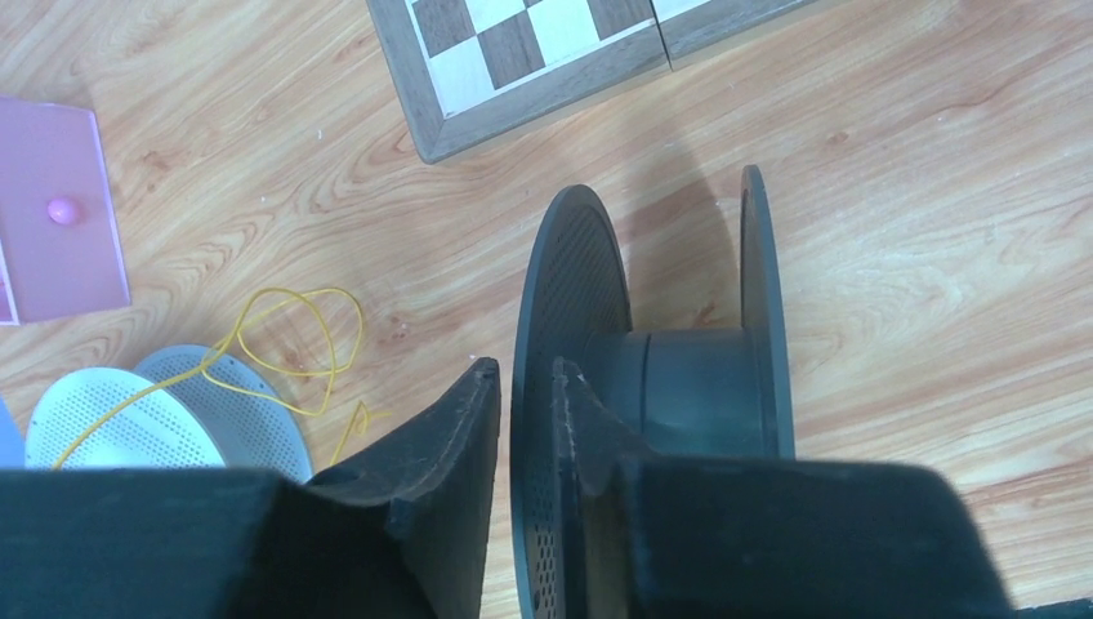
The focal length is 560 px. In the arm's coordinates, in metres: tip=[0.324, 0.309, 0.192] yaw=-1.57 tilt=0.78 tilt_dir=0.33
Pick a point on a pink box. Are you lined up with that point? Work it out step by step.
Pink box: at (62, 267)
Going straight down, the gripper lands at: (558, 343)
Offset right in the image ≈ -0.391 m
Offset up in the image ≈ 0.012 m
Image right, in the arm's axes = (cos(yaw), sin(yaw)) = (cos(-1.57), sin(-1.57)) = (0.001, -1.000)
Image up, in the arm's axes = (-sin(yaw), cos(yaw)) = (1.000, 0.001)
Move = offset right × image right + offset up × image up = -0.391 × (0.001, -1.000) + 0.012 × (1.000, 0.001) = (0.012, 0.391) m
New position = tip + move = (0.324, 0.309) + (0.012, 0.391) = (0.336, 0.700) m
Length of the move = √(0.012² + 0.391²) = 0.391 m
Lined up (within 0.02 m)? 0.391 ≥ 0.02, so no
